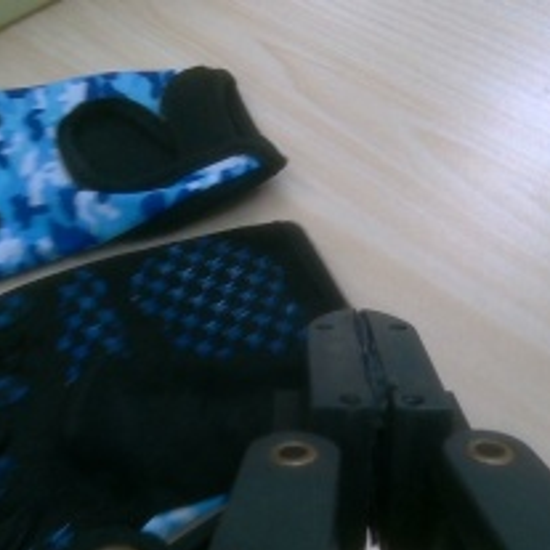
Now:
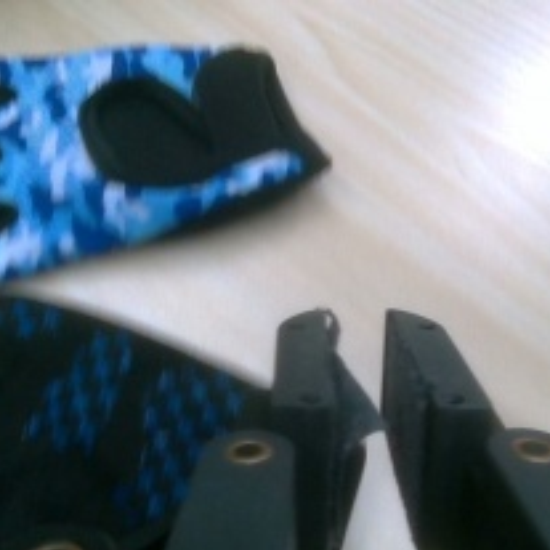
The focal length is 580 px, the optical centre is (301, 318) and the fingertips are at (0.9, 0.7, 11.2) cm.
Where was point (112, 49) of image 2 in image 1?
[86, 77]
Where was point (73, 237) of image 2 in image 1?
[50, 238]
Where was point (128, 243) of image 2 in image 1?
[100, 239]
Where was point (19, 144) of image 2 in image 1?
[2, 162]
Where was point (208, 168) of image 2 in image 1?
[172, 172]
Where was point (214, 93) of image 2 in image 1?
[179, 109]
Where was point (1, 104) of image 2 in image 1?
out of view
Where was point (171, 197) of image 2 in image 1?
[138, 199]
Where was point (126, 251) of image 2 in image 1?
[97, 245]
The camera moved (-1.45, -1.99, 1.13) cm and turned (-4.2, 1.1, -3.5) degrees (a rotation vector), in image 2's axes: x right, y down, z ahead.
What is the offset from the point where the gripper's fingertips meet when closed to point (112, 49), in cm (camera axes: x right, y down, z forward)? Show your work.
Same point in image 1: (86, 77)
Lens distortion: small
Without the rotation = (86, 77) rotated by (4.2, -1.1, 3.5) degrees = (83, 10)
Disparity in y = 10 - 49 = -39 px
Pixels from centre = 10 - 318 = -308 px
Depth = (focal length * move down - pixels from centre * move ahead) / disparity = (580 * (-1.99) - (-308) * 1.13) / (-39) = (-1154.2 - (-348.04)) / (-39) = -806.16 / (-39) = 20.7 cm
Right of the camera: about -6.8 cm
Down from the camera: about -9.7 cm
From the fingertips = (right, down, depth) - fingertips = (-6.8, -9.7, 20.7) - (0.9, 0.7, 11.2) = (-7.7, -10.4, 9.5) cm
Between the fingers? no
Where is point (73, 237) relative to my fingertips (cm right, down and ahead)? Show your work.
Same point in image 1: (50, 238)
Lens distortion: small
Without the rotation = (50, 238) rotated by (4.2, -1.1, 3.5) degrees = (40, 177)
Disparity in y = 177 - 237 = -60 px
Pixels from centre = 177 - 318 = -141 px
Depth = (focal length * move down - pixels from centre * move ahead) / disparity = (580 * (-1.99) - (-141) * 1.13) / (-60) = (-1154.2 - (-159.33)) / (-60) = -994.87 / (-60) = 16.6 cm
Right of the camera = (x - centre x) * depth / focal length = (73 - 301) * 16.6 / 580 = -6.5 cm
Down from the camera = (y - centre y) * depth / focal length = (237 - 318) * 16.6 / 580 = -2.3 cm
From the fingertips = (right, down, depth) - fingertips = (-6.5, -2.3, 16.6) - (0.9, 0.7, 11.2) = (-7.4, -3.0, 5.4) cm
Between the fingers? no
